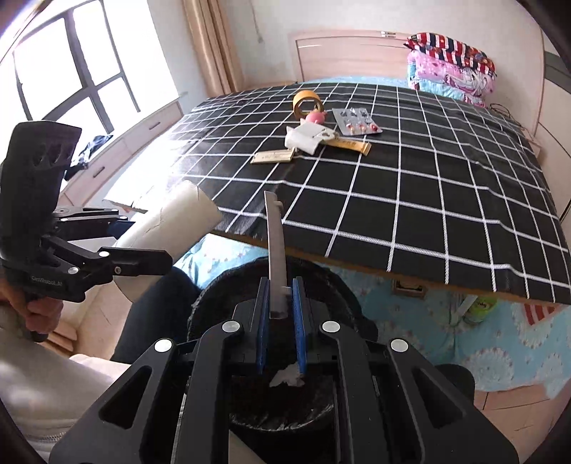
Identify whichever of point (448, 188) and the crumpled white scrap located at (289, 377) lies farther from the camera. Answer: The crumpled white scrap located at (289, 377)
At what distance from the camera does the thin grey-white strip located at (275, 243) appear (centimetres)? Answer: About 14.9 centimetres
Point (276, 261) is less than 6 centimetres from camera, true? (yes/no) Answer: No
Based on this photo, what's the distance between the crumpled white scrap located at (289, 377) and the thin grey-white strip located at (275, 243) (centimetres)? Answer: About 30.0 centimetres
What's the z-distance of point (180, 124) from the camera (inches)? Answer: About 19.5 inches
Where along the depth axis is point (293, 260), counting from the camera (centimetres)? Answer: About 27.8 centimetres
